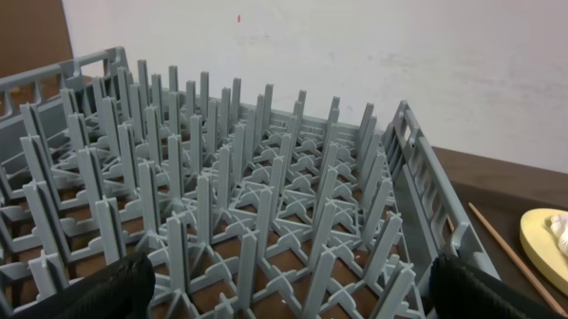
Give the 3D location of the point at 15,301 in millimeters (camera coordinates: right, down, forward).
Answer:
(-205, 109, 235)

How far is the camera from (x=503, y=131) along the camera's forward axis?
562mm

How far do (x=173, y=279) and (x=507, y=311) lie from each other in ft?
0.755

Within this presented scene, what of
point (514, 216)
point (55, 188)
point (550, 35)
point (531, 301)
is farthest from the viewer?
point (550, 35)

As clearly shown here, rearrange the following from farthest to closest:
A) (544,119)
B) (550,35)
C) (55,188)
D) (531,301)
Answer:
(544,119)
(550,35)
(55,188)
(531,301)

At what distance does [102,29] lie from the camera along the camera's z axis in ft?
1.991

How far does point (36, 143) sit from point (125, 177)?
87 millimetres

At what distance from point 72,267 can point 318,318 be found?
0.214m

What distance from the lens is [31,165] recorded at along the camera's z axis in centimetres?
27.9

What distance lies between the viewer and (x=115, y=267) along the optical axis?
0.275ft

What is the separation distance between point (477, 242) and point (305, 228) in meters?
0.162

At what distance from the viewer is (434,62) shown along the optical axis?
528mm

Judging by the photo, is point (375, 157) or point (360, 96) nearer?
point (375, 157)

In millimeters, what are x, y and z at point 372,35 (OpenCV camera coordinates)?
(152, -213, 527)

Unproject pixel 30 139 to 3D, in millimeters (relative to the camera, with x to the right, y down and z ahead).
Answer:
(-220, -18, 268)

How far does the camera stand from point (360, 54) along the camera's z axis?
1.787 ft

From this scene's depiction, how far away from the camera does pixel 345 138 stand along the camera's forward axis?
1.762ft

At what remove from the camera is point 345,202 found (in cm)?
37.6

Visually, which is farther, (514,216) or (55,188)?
(514,216)

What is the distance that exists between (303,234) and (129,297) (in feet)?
0.805

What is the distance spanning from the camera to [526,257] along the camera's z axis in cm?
35.2

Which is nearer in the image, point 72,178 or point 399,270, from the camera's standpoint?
point 399,270

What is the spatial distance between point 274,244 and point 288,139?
169mm
